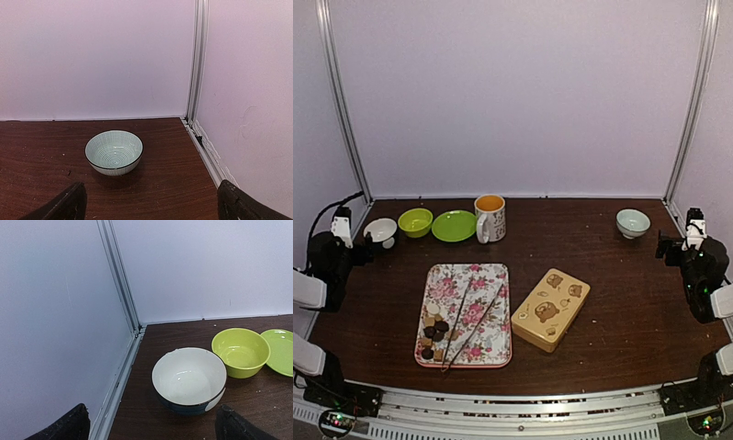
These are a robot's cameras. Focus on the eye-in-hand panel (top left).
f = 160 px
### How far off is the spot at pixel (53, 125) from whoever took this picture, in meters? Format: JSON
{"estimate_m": 0.434}

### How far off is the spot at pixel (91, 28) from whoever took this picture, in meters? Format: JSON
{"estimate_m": 0.380}

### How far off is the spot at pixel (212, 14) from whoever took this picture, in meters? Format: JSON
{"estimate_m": 0.344}

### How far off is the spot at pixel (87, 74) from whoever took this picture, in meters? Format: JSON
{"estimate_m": 0.438}

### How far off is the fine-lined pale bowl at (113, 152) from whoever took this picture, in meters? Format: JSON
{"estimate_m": 0.316}

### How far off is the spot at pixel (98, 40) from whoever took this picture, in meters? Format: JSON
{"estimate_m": 0.399}

